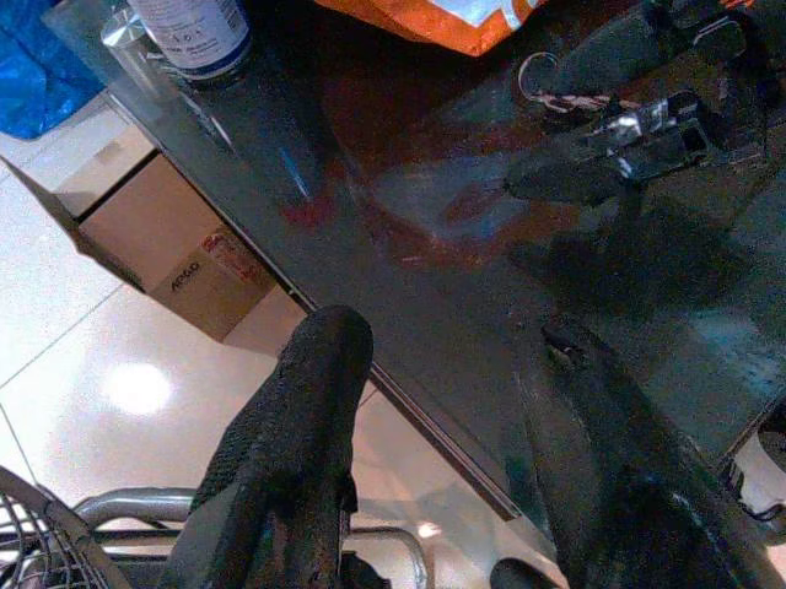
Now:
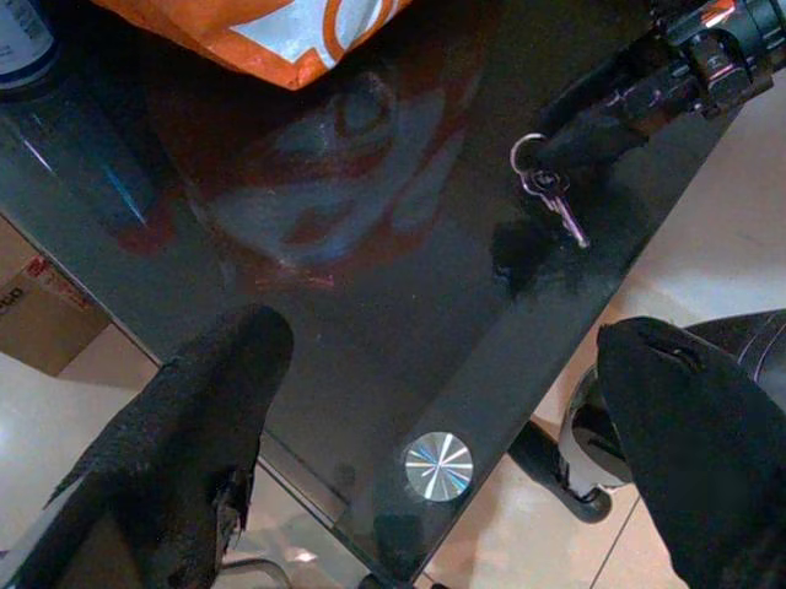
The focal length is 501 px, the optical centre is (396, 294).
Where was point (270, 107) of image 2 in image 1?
[448, 77]
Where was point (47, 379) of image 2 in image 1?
[214, 344]
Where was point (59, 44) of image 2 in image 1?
[251, 33]
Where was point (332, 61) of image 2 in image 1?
[517, 22]
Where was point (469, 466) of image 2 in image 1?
hidden
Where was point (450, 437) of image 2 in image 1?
hidden
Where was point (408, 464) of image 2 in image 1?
hidden
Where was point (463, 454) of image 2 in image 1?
hidden
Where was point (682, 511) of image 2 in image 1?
on the gripper
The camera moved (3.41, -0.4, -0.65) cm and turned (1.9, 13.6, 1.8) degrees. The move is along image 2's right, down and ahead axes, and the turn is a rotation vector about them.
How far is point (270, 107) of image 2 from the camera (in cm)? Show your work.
In image 1: (448, 77)
Lens distortion: small
With the camera's turn undone = (448, 77) rotated by (-1.9, -13.6, -1.8) degrees = (322, 96)
Parallax in x = 322 - 270 = 52 px
Pixels from centre = 322 - 396 = -74 px
Depth = (focal length * move right - pixels from centre * move ahead) / parallax = (501 * 3.41 - (-74) * (-0.65)) / 52 = (1708.41 - 48.1) / 52 = 1660.31 / 52 = 31.9 cm
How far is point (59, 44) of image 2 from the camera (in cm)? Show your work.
In image 1: (251, 33)
Lens distortion: small
With the camera's turn undone = (251, 33) rotated by (-1.9, -13.6, -1.8) degrees = (105, 34)
Parallax in x = 105 - 59 = 46 px
Pixels from centre = 105 - 396 = -291 px
Depth = (focal length * move right - pixels from centre * move ahead) / parallax = (501 * 3.41 - (-291) * (-0.65)) / 46 = (1708.41 - 189.15) / 46 = 1519.26 / 46 = 33.0 cm
